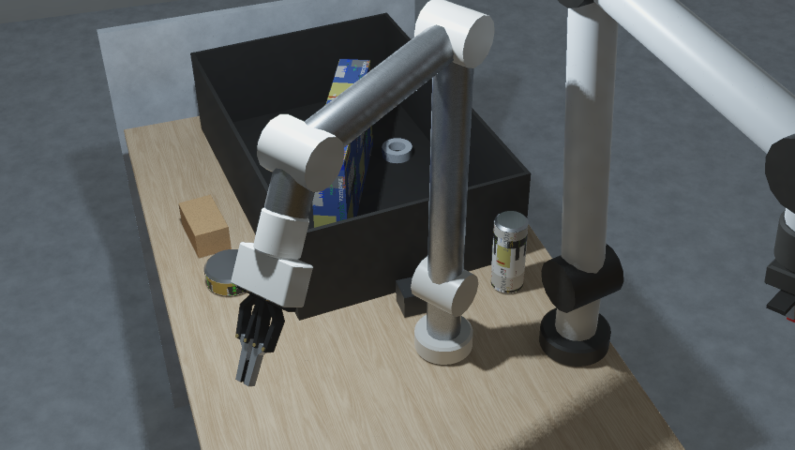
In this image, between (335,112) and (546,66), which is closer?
(335,112)

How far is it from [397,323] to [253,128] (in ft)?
2.047

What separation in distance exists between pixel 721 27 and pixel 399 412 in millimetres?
3254

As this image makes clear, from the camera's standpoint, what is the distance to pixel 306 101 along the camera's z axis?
2184 millimetres

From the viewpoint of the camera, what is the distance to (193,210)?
72.53 inches

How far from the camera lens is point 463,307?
1567 mm

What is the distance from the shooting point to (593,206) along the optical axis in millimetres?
1465

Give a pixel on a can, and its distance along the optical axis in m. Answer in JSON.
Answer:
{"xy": [509, 251], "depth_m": 1.682}

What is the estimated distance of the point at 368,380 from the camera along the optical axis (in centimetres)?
159.5

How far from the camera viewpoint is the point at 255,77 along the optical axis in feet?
6.906

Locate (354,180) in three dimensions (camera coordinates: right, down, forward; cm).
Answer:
(-7.3, -7.6, 184.5)

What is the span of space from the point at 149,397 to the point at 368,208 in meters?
1.164

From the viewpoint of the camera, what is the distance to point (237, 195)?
1.934 m

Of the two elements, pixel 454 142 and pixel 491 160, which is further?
pixel 491 160

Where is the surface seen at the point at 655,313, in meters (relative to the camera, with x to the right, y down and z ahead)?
(0.725, 0.249, 3.025)

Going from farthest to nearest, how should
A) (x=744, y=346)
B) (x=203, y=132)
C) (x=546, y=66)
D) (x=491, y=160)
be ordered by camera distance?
(x=546, y=66), (x=744, y=346), (x=203, y=132), (x=491, y=160)

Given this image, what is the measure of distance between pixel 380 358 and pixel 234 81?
72.7 cm

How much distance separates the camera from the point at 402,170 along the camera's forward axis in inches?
79.10
